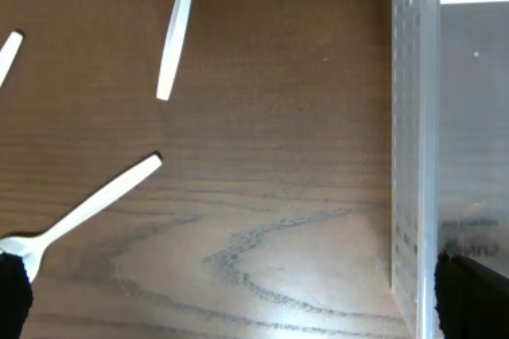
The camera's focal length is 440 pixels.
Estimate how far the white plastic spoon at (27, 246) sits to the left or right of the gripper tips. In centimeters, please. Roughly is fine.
Left: 14 centimetres

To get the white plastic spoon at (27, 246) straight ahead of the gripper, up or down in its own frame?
Down

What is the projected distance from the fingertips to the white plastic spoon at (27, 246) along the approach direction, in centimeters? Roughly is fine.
Around 16 centimetres

